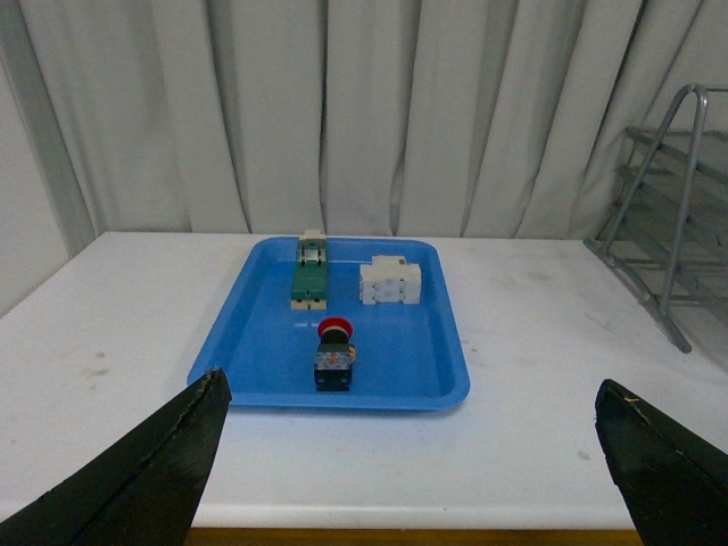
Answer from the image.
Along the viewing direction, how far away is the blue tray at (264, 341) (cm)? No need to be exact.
52 cm.

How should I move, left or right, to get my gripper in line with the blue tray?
Left.

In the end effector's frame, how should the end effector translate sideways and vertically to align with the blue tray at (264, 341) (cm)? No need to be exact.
Left: 12 cm, then down: 25 cm.

